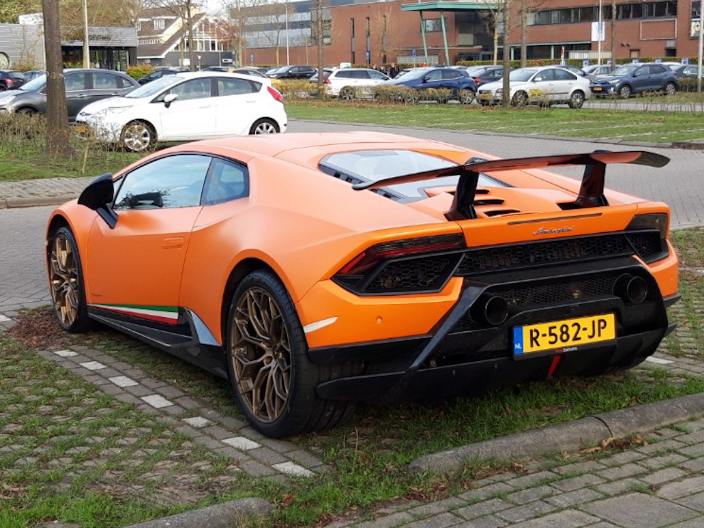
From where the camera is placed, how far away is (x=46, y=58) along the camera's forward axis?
19371 mm

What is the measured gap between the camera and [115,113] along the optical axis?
21462 mm

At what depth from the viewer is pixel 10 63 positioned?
218ft

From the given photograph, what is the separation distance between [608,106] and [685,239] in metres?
29.1

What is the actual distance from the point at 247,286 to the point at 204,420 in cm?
74

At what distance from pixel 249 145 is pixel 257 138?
0.17 metres

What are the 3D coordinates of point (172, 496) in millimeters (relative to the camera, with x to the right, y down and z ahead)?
(-696, 902, 4427)

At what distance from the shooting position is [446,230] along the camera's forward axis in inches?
182

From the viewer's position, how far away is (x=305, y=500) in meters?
4.32

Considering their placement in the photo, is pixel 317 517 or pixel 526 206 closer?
pixel 317 517

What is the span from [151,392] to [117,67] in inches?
2606

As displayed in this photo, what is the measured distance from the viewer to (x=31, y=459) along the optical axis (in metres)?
4.87

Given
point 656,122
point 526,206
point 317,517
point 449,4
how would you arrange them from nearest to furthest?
point 317,517 < point 526,206 < point 656,122 < point 449,4

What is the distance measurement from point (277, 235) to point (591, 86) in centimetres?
4044

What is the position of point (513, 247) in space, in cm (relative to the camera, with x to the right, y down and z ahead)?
(69, -7, 477)

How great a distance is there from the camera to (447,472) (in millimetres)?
4627

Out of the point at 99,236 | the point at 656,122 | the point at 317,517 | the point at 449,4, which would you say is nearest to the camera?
the point at 317,517

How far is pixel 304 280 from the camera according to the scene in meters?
4.67

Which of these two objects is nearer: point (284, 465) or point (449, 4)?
point (284, 465)

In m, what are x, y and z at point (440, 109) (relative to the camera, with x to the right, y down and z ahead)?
(2.99, -5.19, 37.91)

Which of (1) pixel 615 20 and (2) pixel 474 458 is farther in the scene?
(1) pixel 615 20

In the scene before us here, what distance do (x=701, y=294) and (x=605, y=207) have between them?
10.7 feet

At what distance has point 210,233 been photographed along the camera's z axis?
555cm
